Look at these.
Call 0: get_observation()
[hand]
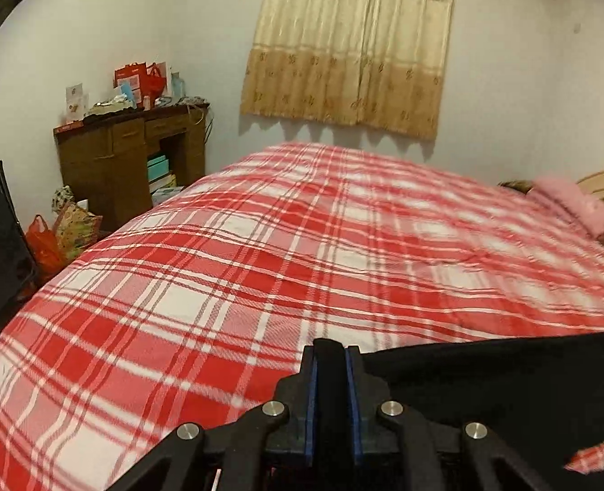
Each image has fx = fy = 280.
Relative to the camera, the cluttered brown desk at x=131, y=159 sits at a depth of one hundred thirty-four centimetres.
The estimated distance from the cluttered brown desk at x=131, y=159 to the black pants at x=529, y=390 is one hundred eighty centimetres.
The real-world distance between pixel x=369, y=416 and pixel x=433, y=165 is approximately two hundred twenty-eight centimetres.
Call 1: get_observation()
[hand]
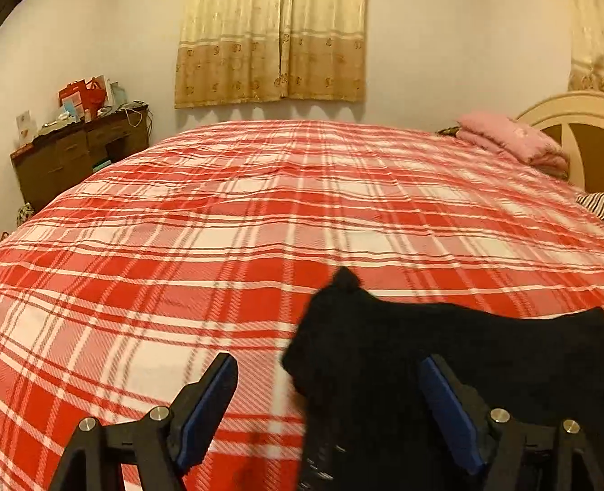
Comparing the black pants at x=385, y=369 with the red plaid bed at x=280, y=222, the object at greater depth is the red plaid bed.
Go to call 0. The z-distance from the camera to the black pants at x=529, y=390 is fourteen centimetres.
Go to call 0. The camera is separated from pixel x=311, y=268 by thirty-two centimetres.
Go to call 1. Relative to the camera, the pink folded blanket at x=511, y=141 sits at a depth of ninety centimetres.
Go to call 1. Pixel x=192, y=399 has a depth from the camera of eight centimetres.
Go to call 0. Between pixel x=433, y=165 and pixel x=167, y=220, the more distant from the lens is pixel x=433, y=165.
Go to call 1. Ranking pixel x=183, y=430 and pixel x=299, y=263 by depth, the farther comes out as pixel x=299, y=263.
